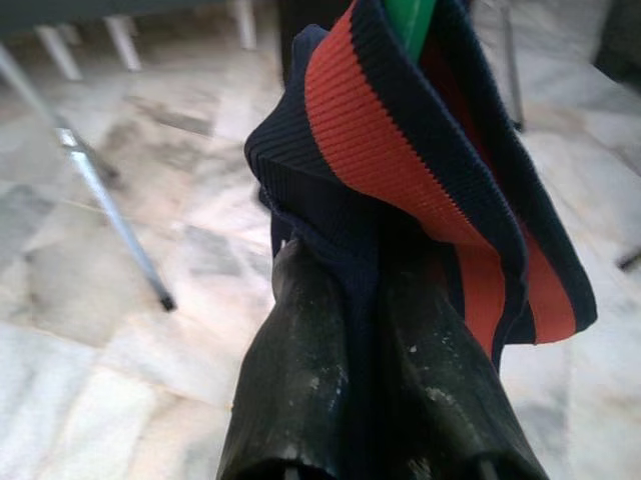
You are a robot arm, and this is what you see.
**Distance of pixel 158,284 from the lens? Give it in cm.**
79.3 cm

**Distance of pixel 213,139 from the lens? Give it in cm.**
109.0 cm

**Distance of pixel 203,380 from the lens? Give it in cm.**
74.7 cm

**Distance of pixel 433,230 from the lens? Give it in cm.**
7.1 cm

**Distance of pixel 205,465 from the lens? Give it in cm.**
67.7 cm

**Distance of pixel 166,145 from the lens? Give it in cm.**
107.6 cm

